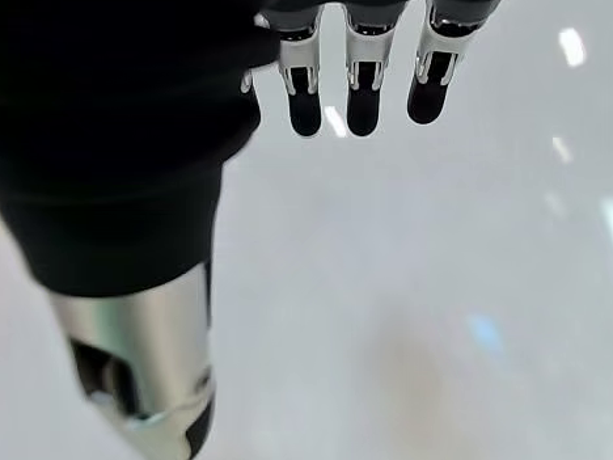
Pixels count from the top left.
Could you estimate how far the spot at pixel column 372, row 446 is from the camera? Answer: 0.39 m
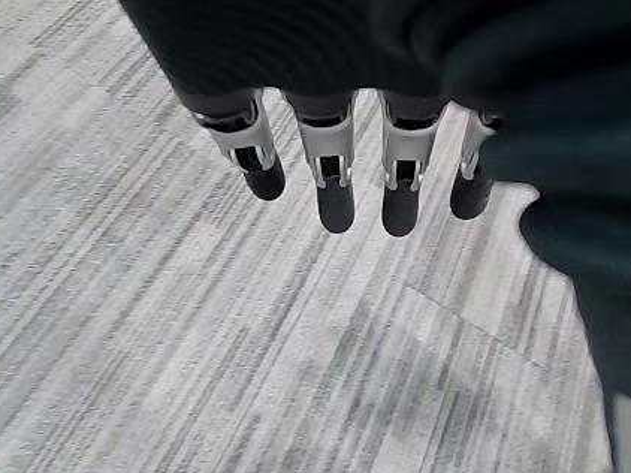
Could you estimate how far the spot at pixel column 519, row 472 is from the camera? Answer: 0.61 m
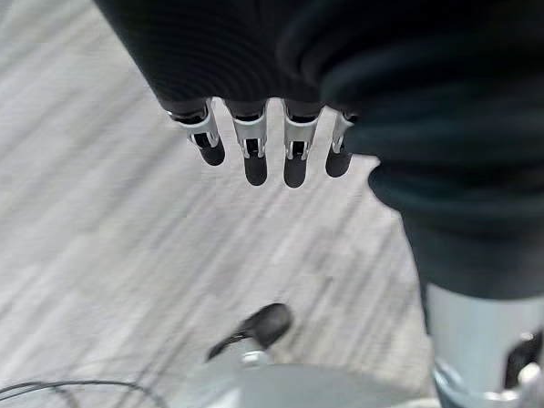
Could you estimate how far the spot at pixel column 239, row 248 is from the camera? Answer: 0.55 m
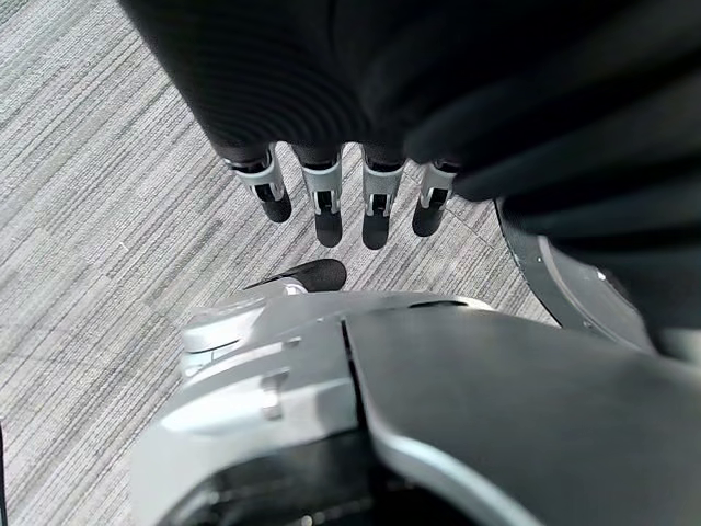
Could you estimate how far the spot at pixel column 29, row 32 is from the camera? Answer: 0.49 m
